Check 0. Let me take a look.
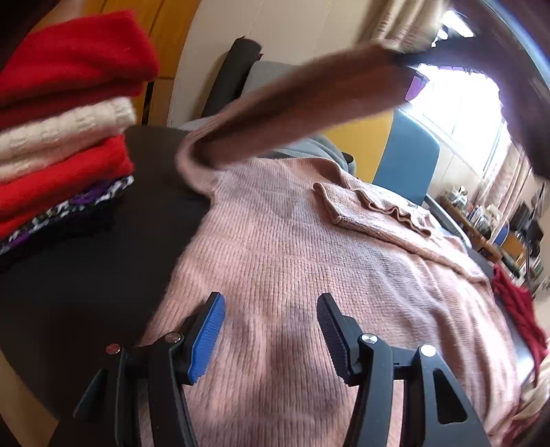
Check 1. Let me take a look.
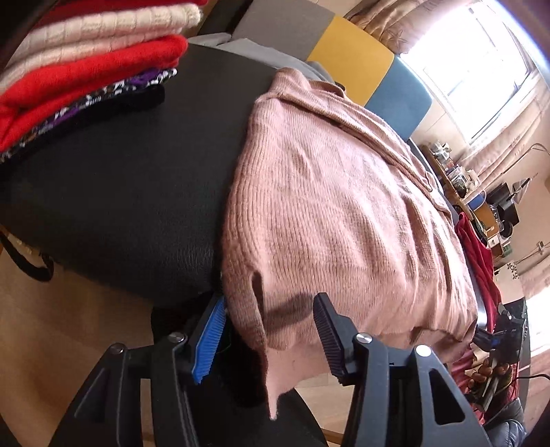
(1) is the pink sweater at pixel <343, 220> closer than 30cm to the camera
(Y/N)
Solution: Y.
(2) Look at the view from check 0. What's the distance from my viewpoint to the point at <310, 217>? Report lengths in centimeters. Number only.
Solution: 24.4
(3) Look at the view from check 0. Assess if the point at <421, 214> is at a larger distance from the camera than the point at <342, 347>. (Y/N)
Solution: Y.
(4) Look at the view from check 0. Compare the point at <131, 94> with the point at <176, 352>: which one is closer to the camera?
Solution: point at <176, 352>
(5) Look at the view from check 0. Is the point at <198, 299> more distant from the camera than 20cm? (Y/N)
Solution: N.
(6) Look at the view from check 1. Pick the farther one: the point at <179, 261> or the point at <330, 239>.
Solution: point at <330, 239>
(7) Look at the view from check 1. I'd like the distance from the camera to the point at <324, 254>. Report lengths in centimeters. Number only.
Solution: 12.7
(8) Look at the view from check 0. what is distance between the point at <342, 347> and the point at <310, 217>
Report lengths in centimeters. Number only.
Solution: 18.5
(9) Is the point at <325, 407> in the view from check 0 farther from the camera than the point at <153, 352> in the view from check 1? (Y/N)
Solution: Y.
